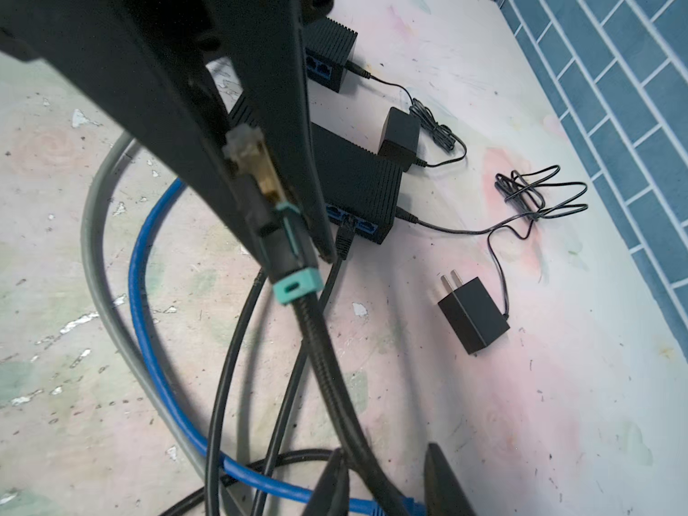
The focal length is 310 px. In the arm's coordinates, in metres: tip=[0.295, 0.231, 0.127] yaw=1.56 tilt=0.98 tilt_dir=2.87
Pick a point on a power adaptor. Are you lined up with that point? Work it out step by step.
Power adaptor: pixel (472, 314)
Going straight down, the gripper lands at: (379, 461)
Error right in the picture ≈ 0.113 m
Error up in the picture ≈ 0.092 m
Picture right, in the arm's axes = (cos(yaw), sin(yaw)) = (cos(1.56), sin(1.56)) = (0.011, 1.000)
Picture up, in the arm's axes = (-sin(yaw), cos(yaw)) = (-1.000, 0.011)
Move = error right × picture right + error up × picture up = 0.113 × (0.011, 1.000) + 0.092 × (-1.000, 0.011) = (-0.091, 0.114) m
Target = tip + move = (0.295, 0.231) + (-0.091, 0.114) = (0.204, 0.345) m
Distance to move = √((-0.091)² + 0.114²) = 0.146 m
Lined up (within 0.02 m)? 0.146 ≥ 0.02, so no
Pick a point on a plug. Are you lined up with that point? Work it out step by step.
Plug: pixel (264, 189)
Going straight down, the gripper lands at: (379, 461)
Error right in the picture ≈ -0.044 m
Error up in the picture ≈ 0.058 m
Picture right, in the arm's axes = (cos(yaw), sin(yaw)) = (cos(1.56), sin(1.56)) = (0.011, 1.000)
Picture up, in the arm's axes = (-sin(yaw), cos(yaw)) = (-1.000, 0.011)
Move = error right × picture right + error up × picture up = -0.044 × (0.011, 1.000) + 0.058 × (-1.000, 0.011) = (-0.058, -0.043) m
Target = tip + move = (0.295, 0.231) + (-0.058, -0.043) = (0.237, 0.188) m
Distance to move = √((-0.058)² + (-0.043)²) = 0.072 m
Lined up (within 0.02 m)? 0.072 ≥ 0.02, so no
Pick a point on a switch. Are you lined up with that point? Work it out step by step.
Switch: pixel (360, 180)
Going straight down, the gripper lands at: (379, 461)
Error right in the picture ≈ 0.016 m (measured in the arm's xy plane; from this camera angle, the point appears left of the landing spot)
Error up in the picture ≈ 0.190 m
Picture right, in the arm's axes = (cos(yaw), sin(yaw)) = (cos(1.56), sin(1.56)) = (0.011, 1.000)
Picture up, in the arm's axes = (-sin(yaw), cos(yaw)) = (-1.000, 0.011)
Move = error right × picture right + error up × picture up = 0.016 × (0.011, 1.000) + 0.190 × (-1.000, 0.011) = (-0.190, 0.018) m
Target = tip + move = (0.295, 0.231) + (-0.190, 0.018) = (0.105, 0.249) m
Distance to move = √((-0.190)² + 0.018²) = 0.191 m
Lined up (within 0.02 m)? 0.191 ≥ 0.02, so no
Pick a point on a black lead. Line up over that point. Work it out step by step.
Black lead: pixel (344, 239)
Going straight down, the gripper lands at: (379, 461)
Error right in the picture ≈ 0.007 m (measured in the arm's xy plane; from this camera angle, the point appears left of the landing spot)
Error up in the picture ≈ 0.139 m
Picture right, in the arm's axes = (cos(yaw), sin(yaw)) = (cos(1.56), sin(1.56)) = (0.011, 1.000)
Picture up, in the arm's axes = (-sin(yaw), cos(yaw)) = (-1.000, 0.011)
Move = error right × picture right + error up × picture up = 0.007 × (0.011, 1.000) + 0.139 × (-1.000, 0.011) = (-0.139, 0.009) m
Target = tip + move = (0.295, 0.231) + (-0.139, 0.009) = (0.156, 0.240) m
Distance to move = √((-0.139)² + 0.009²) = 0.139 m
Lined up to begin with (within 0.02 m)? 0.139 ≥ 0.02, so no
